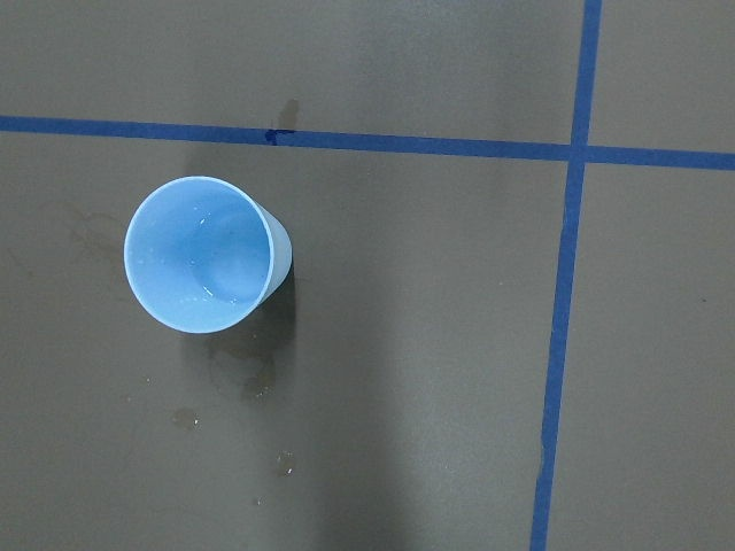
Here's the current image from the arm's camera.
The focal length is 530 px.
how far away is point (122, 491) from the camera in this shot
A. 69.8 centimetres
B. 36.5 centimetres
B

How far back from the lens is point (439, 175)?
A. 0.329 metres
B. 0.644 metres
A

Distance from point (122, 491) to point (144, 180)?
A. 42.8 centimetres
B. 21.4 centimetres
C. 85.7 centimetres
B

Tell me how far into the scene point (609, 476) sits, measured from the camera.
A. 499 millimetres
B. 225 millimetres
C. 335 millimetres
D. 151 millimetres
C

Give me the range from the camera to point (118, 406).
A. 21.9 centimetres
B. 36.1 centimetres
B

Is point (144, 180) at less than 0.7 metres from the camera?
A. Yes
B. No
A

